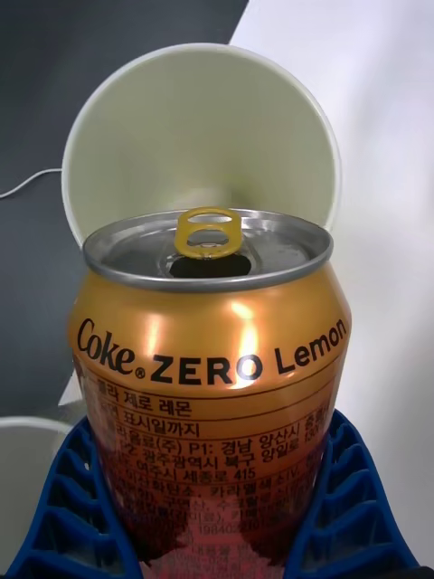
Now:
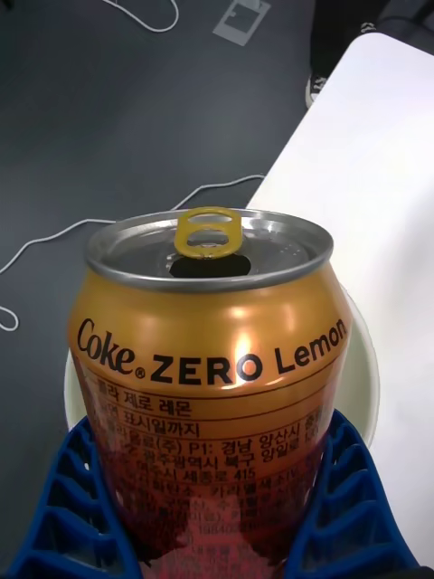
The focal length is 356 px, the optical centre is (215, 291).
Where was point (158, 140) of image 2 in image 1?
hidden
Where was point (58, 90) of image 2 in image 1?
out of view
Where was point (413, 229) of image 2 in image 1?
[364, 96]
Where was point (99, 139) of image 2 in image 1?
[44, 84]
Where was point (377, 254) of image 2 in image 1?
[334, 123]
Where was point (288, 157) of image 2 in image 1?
[242, 38]
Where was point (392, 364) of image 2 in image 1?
[357, 220]
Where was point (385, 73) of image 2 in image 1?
out of view
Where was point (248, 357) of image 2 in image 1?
moved
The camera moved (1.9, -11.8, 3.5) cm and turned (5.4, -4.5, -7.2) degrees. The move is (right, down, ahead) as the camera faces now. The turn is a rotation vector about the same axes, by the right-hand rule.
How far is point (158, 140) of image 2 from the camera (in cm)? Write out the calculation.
Same point in image 1: hidden, so can't triangulate
Depth ≈ 140.6 cm
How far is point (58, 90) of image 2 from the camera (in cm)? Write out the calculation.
Same point in image 1: out of view, so can't triangulate
Depth ≈ 146.4 cm
